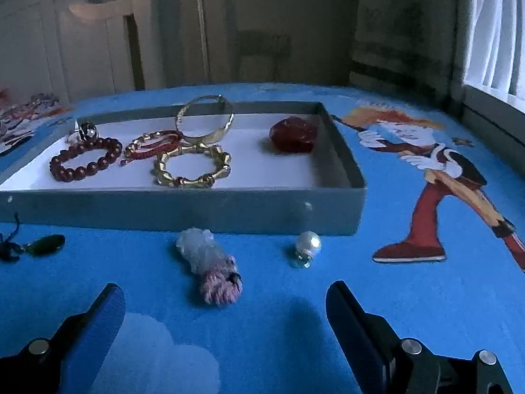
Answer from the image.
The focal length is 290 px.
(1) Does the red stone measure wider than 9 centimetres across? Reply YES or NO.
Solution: NO.
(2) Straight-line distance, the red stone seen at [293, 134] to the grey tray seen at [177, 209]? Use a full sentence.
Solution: Between the red stone and the grey tray, the distance is 12.9 centimetres.
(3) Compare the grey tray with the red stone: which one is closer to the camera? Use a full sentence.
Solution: Measured from the camera, the closer of the grey tray and the red stone is the grey tray.
